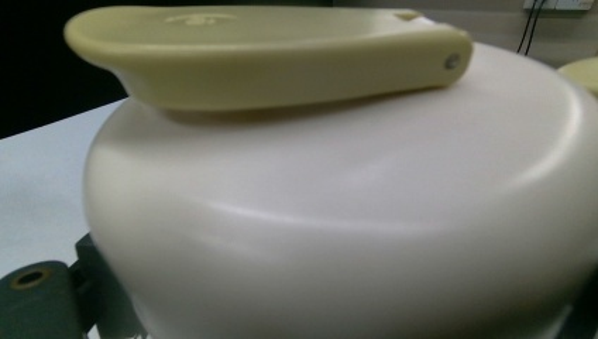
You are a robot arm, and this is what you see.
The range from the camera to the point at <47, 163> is 0.267m.
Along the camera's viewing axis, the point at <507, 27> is 1.010m out.
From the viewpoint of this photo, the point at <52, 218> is 0.206m away.
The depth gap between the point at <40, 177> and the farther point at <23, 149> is 0.044m.
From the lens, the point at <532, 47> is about 1.016m away.
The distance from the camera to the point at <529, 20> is 0.975m.
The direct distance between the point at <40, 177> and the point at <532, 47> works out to 1.324m.
